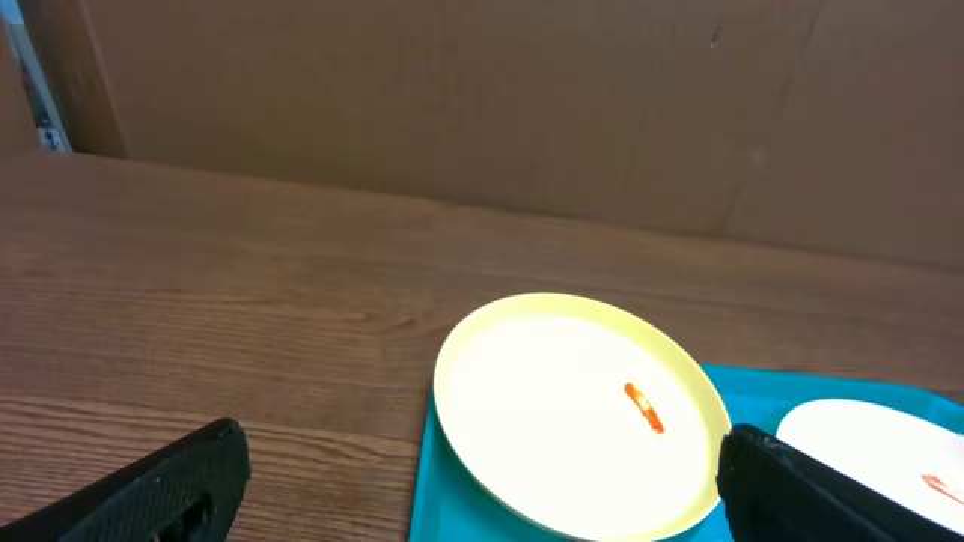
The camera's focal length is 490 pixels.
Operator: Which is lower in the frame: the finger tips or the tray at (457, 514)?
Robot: the tray at (457, 514)
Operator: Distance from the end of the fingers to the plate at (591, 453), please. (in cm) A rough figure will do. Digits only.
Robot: 22
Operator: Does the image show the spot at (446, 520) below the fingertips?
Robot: yes
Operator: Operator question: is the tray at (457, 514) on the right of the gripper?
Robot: no
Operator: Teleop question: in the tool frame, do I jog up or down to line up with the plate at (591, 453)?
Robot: down
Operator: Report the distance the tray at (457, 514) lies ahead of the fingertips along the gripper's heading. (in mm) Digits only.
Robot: 105
